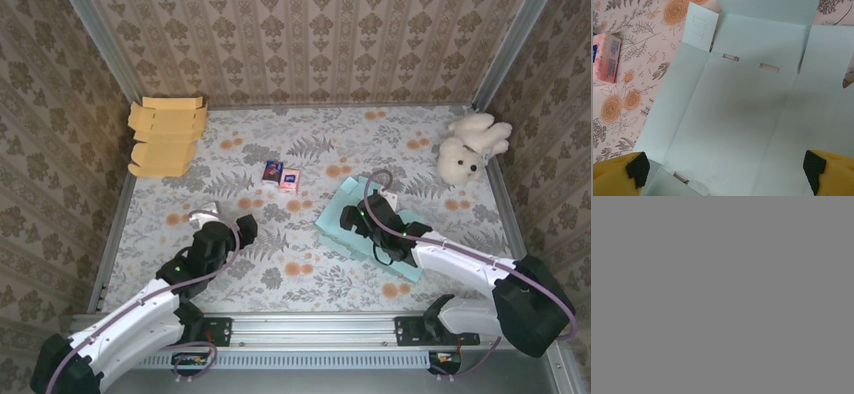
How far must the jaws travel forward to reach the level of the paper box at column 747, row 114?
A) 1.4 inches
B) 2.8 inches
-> B
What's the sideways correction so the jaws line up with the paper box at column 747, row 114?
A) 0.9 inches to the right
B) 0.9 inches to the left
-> A
